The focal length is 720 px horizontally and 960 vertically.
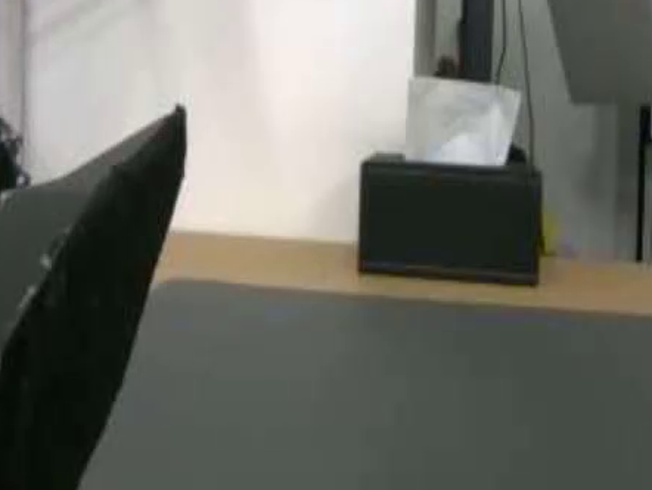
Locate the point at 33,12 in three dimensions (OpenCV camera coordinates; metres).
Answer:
(-0.400, -0.242, 1.010)

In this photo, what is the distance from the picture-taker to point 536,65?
9.632 feet

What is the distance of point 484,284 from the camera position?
2.524 feet

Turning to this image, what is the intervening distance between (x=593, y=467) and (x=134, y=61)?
30.33 inches

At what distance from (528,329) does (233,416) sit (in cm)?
28.4

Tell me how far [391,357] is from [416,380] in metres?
0.045

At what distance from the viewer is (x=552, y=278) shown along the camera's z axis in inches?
31.23

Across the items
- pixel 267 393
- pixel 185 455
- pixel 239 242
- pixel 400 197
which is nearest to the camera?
pixel 185 455

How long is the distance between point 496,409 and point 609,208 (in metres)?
2.713

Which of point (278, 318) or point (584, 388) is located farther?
point (278, 318)

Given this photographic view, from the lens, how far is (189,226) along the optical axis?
0.999 m

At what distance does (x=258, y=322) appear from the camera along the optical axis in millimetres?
631

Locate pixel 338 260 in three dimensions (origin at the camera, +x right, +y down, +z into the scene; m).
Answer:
(0.017, 0.012, 0.857)

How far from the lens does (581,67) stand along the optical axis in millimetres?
2094

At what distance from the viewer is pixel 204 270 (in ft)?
2.591

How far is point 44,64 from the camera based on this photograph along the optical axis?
1.015 m

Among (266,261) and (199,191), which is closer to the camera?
(266,261)

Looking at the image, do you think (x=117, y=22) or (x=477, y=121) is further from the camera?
(x=117, y=22)

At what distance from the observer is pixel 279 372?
535mm

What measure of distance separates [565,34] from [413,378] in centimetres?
180.5

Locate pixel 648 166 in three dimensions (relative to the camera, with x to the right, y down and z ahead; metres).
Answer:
(1.322, -0.240, 2.803)

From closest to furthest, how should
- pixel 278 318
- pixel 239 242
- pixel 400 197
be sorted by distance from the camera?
pixel 278 318 → pixel 400 197 → pixel 239 242

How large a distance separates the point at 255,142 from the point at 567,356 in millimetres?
526
